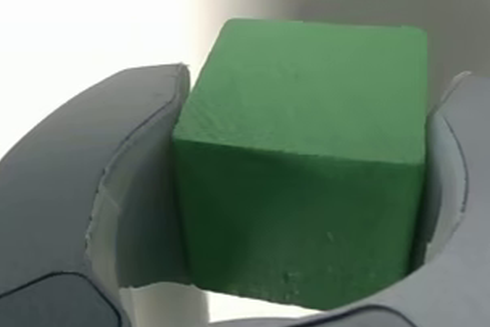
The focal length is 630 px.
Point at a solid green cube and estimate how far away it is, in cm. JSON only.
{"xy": [300, 163], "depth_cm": 9.6}
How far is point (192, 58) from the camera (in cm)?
22.9
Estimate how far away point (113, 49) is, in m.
0.237
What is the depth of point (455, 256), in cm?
6.7
